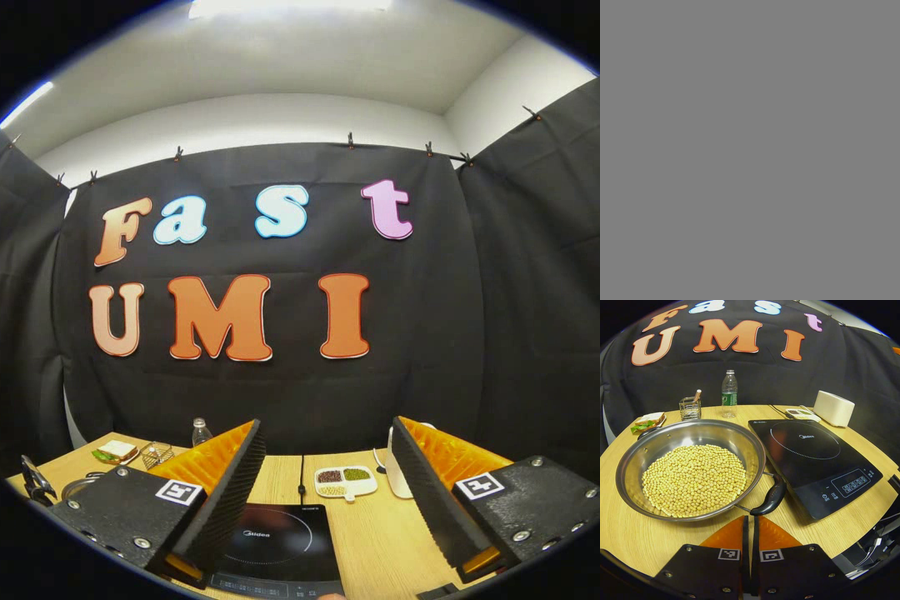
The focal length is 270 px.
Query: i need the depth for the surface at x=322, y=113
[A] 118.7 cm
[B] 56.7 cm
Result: A
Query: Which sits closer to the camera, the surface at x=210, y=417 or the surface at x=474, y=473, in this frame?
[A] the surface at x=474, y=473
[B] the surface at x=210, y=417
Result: A
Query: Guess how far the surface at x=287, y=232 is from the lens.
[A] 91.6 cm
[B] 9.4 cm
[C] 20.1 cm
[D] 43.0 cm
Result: A
